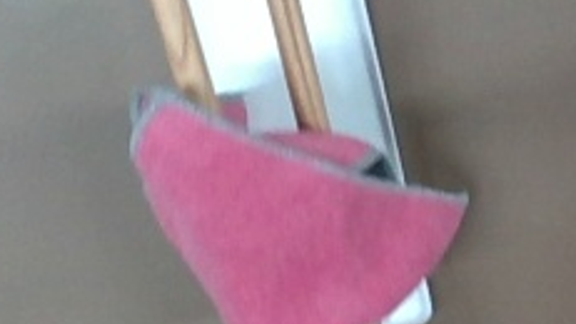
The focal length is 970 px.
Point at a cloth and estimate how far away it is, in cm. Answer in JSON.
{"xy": [292, 238], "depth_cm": 42.5}
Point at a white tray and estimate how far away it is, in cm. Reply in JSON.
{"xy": [350, 8], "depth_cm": 52.5}
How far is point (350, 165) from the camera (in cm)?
44.0
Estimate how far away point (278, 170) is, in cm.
40.8
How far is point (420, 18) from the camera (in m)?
0.53
